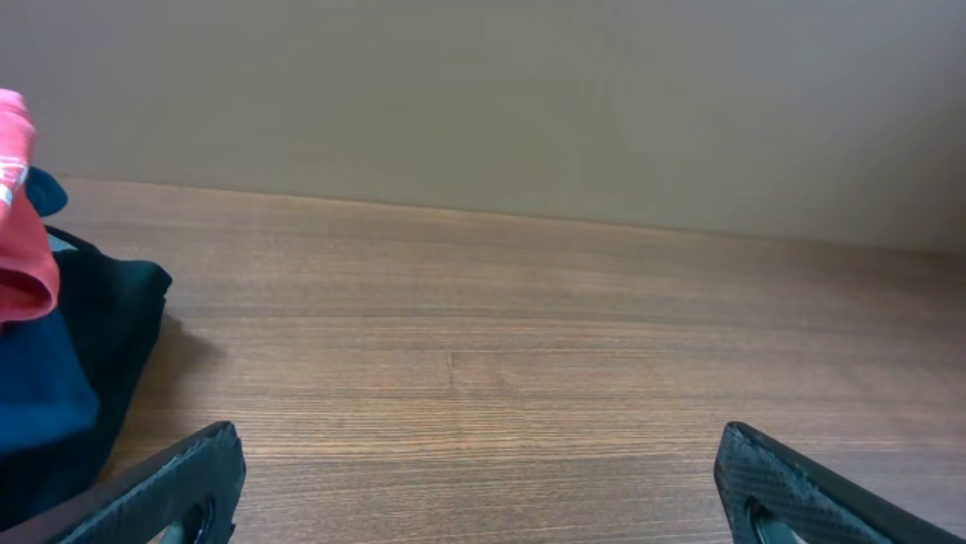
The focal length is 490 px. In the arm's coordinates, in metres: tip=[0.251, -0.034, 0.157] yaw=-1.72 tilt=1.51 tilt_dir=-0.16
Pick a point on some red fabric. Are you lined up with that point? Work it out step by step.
Red fabric: at (27, 266)
Spot straight below the gripper: below the picture
Gap right in the picture ≈ -0.179 m
Gap up in the picture ≈ 0.106 m
Picture right, in the arm's axes = (cos(yaw), sin(yaw)) = (cos(-1.72), sin(-1.72)) = (-0.149, -0.989)
Picture up, in the arm's axes = (-sin(yaw), cos(yaw)) = (0.989, -0.149)
Move = gap right × picture right + gap up × picture up = -0.179 × (-0.149, -0.989) + 0.106 × (0.989, -0.149) = (0.132, 0.161) m
Target = tip + move = (0.251, -0.034) + (0.132, 0.161) = (0.383, 0.127) m
Distance to move = √(0.132² + 0.161²) = 0.208 m
Lined up (within 0.02 m)? 0.208 ≥ 0.02, so no
